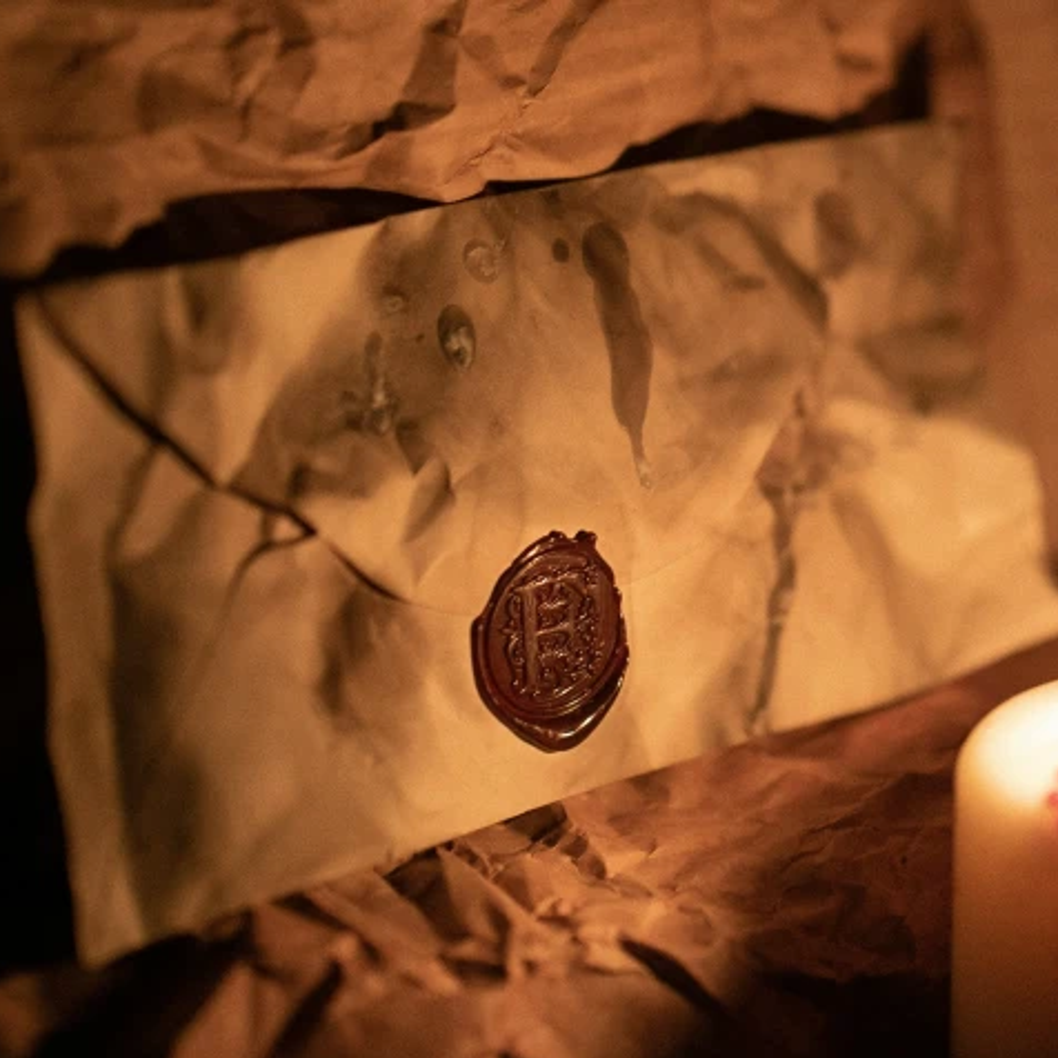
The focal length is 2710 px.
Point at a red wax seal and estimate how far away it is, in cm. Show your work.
Location: (552, 643)
Endpoints: (541, 747), (565, 536)
Size in pixels = √((565 - 541)² + (747 - 536)²) = 212 px
Physical size ≈ 3.2 cm
Distance = focal length · physical size / size in pixels = 2710 · 3.2 / 212 = 40.9 cm
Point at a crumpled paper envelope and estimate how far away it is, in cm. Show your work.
Location: (463, 445)
Endpoints: (54, 659), (970, 356)
Size in pixels = √((970 - 54)² + (659 - 356)²) = 965 px
Physical size ≈ 14.1 cm
Distance = focal length · physical size / size in pixels = 2710 · 14.1 / 965 = 39.6 cm
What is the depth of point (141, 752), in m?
0.372
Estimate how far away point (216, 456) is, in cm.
37.2
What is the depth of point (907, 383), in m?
0.460
